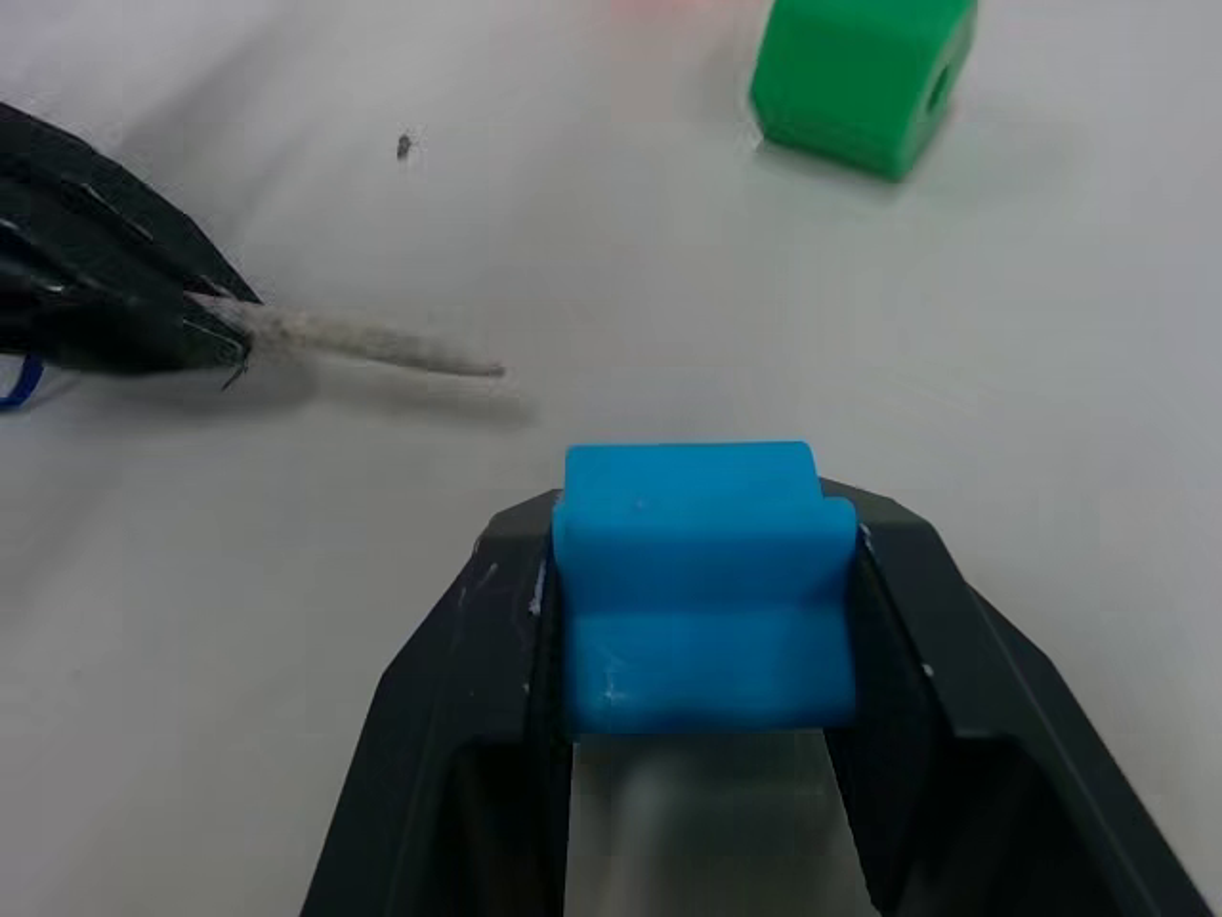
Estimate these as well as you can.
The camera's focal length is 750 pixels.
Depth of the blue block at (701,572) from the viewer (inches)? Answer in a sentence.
The distance from the camera to the blue block at (701,572) is 2.9 inches.
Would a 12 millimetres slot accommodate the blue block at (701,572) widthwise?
No
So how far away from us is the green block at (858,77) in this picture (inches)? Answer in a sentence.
The z-distance from the camera to the green block at (858,77) is 5.0 inches.
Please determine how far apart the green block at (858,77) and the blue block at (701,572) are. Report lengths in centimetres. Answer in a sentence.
The distance from the green block at (858,77) to the blue block at (701,572) is 10.0 centimetres.
